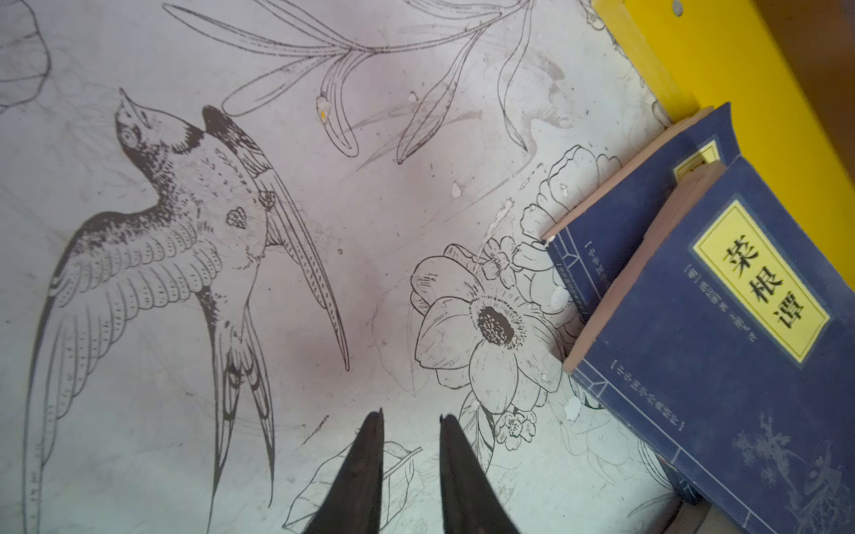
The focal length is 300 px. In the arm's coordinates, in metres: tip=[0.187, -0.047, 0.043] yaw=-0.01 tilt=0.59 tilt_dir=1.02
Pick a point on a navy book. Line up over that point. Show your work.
Navy book: pixel (714, 345)
Spot straight below the gripper: (378, 388)
Error right in the image ≈ 0.166 m
Error up in the image ≈ 0.013 m
Image right, in the arm's axes = (cos(yaw), sin(yaw)) = (cos(-0.01), sin(-0.01)) = (1.000, -0.010)
Image up, in the arm's axes = (-sin(yaw), cos(yaw)) = (0.010, 1.000)
Move = error right × image right + error up × image up = 0.166 × (1.000, -0.010) + 0.013 × (0.010, 1.000) = (0.166, 0.011) m
New position = tip + move = (0.187, -0.047) + (0.166, 0.011) = (0.353, -0.036) m
Distance to move = √(0.166² + 0.011²) = 0.166 m
Lined up before moving (within 0.02 m)? 0.166 ≥ 0.02, so no
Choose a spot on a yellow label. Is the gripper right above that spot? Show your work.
Yellow label: pixel (734, 247)
Spot straight below the gripper: (378, 388)
Error right in the image ≈ 0.175 m
Error up in the image ≈ 0.059 m
Image right, in the arm's axes = (cos(yaw), sin(yaw)) = (cos(-0.01), sin(-0.01)) = (1.000, -0.010)
Image up, in the arm's axes = (-sin(yaw), cos(yaw)) = (0.010, 1.000)
Move = error right × image right + error up × image up = 0.175 × (1.000, -0.010) + 0.059 × (0.010, 1.000) = (0.176, 0.057) m
New position = tip + move = (0.187, -0.047) + (0.176, 0.057) = (0.363, 0.010) m
Distance to move = √(0.176² + 0.057²) = 0.185 m
Lined up (within 0.02 m)? 0.185 ≥ 0.02, so no
